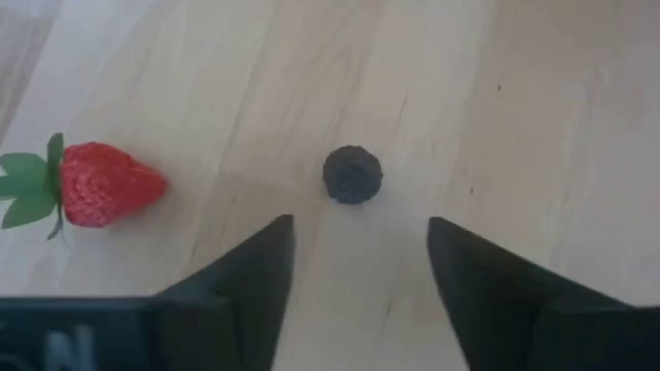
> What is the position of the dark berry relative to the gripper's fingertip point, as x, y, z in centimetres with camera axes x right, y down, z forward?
(-0.1, -2.2, 1.3)
